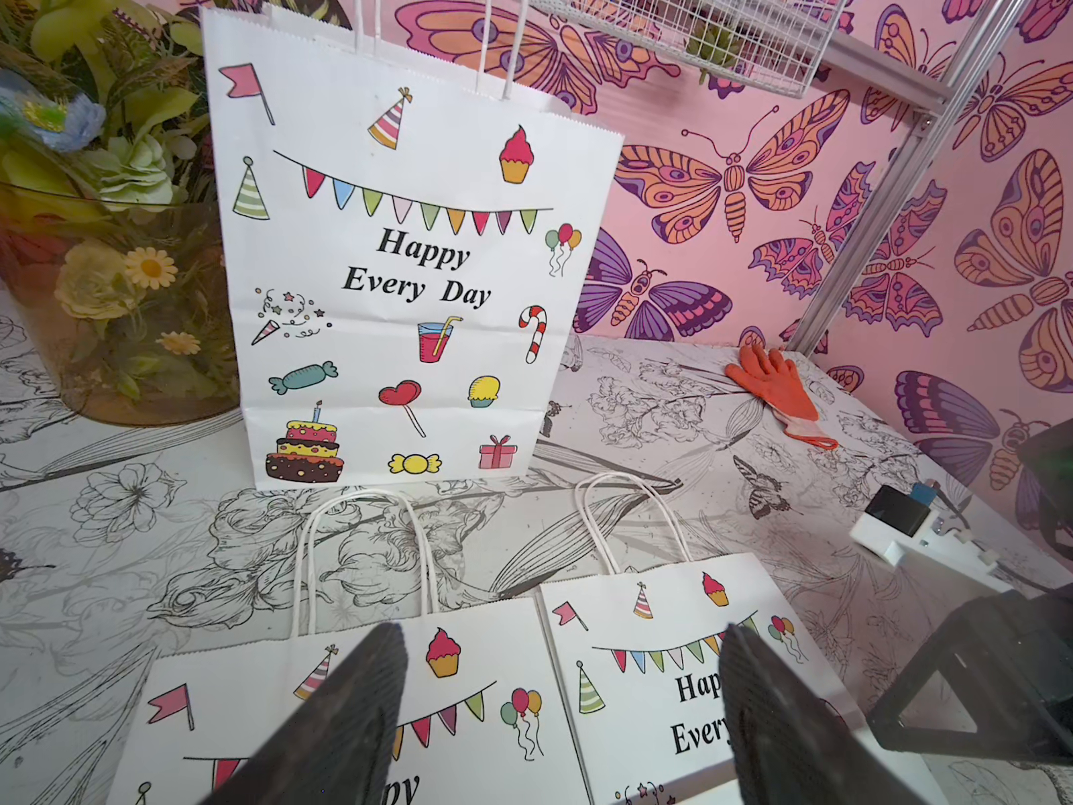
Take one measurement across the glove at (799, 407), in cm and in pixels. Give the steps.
Physical size ≈ 20.5 cm
Opposite edges: (740, 348), (838, 446)
Size in the image = √((838 - 740)² + (446 - 348)²) = 139 px
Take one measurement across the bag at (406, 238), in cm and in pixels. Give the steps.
Physical size ≈ 20.5 cm
Opposite edges: (225, 250), (597, 227)
Size in the image = √((597 - 225)² + (250 - 227)²) = 373 px
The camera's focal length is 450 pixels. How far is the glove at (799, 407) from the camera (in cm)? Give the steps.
Distance = focal length · physical size / size in the image = 450 · 20.5 / 139 = 66.4 cm
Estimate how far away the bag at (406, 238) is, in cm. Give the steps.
Distance = focal length · physical size / size in the image = 450 · 20.5 / 373 = 24.7 cm
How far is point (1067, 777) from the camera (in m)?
0.32
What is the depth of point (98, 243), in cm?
27.4
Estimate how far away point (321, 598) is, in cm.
28.4
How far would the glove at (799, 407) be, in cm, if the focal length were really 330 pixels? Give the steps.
Distance = focal length · physical size / size in the image = 330 · 20.5 / 139 = 48.7 cm
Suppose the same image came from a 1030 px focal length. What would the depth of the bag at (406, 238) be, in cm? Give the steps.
Distance = focal length · physical size / size in the image = 1030 · 20.5 / 373 = 56.6 cm
